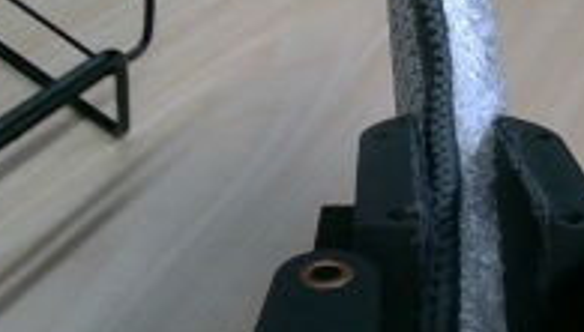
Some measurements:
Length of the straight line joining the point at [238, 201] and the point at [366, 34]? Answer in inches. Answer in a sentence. The actual distance between the point at [238, 201] and the point at [366, 34] is close to 4.1in.
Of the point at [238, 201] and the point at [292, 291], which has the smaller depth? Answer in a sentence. From the camera's viewpoint, the closer of the point at [238, 201] and the point at [292, 291] is the point at [292, 291].
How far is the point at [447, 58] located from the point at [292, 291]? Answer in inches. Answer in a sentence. Measured in 3D, the distance from the point at [447, 58] to the point at [292, 291] is 2.2in.
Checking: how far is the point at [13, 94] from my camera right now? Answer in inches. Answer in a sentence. The range from the camera to the point at [13, 94] is 9.5in.
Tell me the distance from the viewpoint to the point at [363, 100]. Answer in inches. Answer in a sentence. The point at [363, 100] appears at a camera distance of 10.3in.
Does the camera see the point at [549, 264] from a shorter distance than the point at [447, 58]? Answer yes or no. Yes.
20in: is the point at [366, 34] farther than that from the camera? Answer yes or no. No.
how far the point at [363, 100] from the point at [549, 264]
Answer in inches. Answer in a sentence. The straight-line distance between the point at [363, 100] and the point at [549, 264] is 7.6in.
